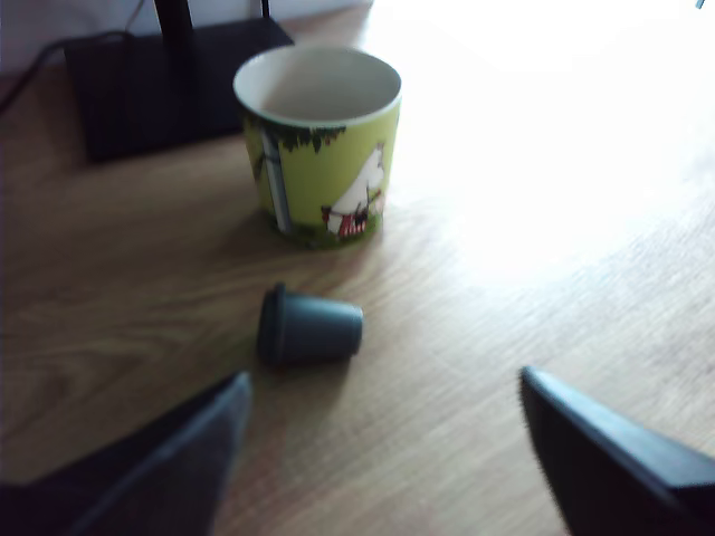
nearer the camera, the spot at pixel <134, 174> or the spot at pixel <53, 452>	the spot at pixel <53, 452>
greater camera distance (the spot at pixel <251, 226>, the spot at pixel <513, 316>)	the spot at pixel <251, 226>
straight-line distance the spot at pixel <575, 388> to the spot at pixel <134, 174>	27.9 cm
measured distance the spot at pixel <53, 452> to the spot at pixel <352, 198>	16.7 cm
